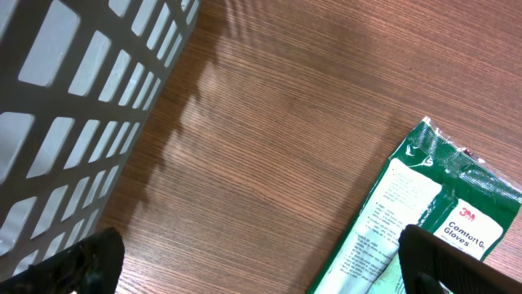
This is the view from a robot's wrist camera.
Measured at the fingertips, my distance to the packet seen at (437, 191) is 22.2 cm.
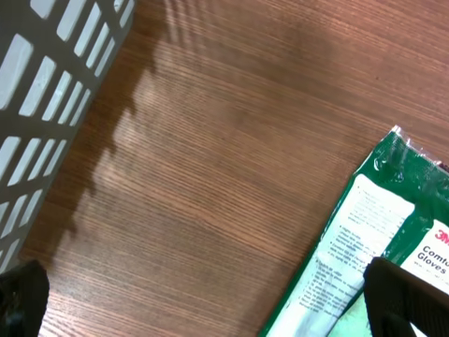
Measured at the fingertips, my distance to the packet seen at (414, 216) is 22.6 cm.
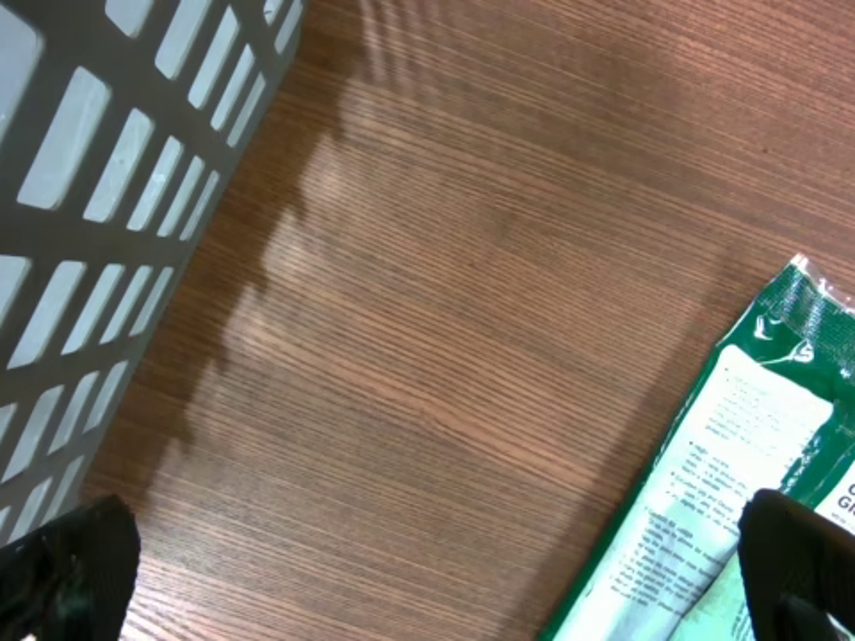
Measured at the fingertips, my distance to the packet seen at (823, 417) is 22.2 cm.
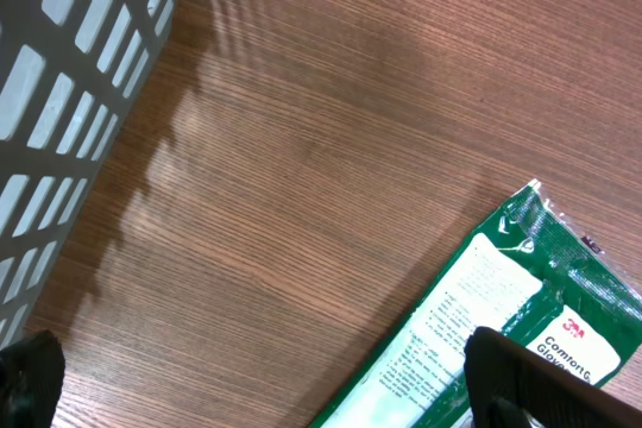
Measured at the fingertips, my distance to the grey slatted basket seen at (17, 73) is 9.7 cm.
